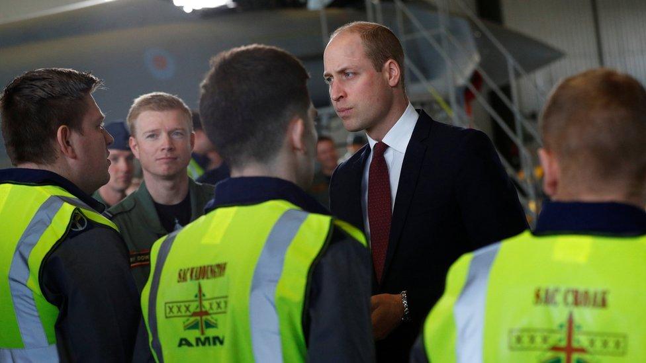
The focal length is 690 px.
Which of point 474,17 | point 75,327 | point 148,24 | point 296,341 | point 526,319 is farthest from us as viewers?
point 474,17

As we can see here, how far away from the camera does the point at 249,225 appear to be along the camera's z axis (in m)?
1.59

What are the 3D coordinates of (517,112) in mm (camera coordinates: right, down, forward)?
(2286, -818, 8094)

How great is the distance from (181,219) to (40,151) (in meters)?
1.07

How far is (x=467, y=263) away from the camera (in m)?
1.37

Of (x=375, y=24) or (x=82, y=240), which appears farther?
(x=375, y=24)

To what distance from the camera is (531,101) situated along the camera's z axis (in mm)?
19531

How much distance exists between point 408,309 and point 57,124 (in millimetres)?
1268

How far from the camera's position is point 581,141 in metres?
1.31

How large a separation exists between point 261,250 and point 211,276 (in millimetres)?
141

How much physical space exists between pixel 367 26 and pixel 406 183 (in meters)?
0.62

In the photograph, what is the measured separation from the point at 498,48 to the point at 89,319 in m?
9.37

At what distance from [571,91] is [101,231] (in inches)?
54.5

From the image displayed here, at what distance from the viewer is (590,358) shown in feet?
4.08

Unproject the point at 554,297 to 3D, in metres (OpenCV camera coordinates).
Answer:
(0.43, 0.22, 1.27)

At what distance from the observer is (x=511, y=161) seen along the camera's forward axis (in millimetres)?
18875

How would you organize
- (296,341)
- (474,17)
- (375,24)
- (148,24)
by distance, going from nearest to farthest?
1. (296,341)
2. (375,24)
3. (148,24)
4. (474,17)

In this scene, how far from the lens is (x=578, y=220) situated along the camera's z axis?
1.32 meters

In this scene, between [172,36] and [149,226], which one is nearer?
[149,226]

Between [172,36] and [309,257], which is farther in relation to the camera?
[172,36]

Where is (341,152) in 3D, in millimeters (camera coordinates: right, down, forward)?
(234, -362, 8547)

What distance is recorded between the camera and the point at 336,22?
832 centimetres

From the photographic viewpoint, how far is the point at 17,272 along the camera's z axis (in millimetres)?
2021
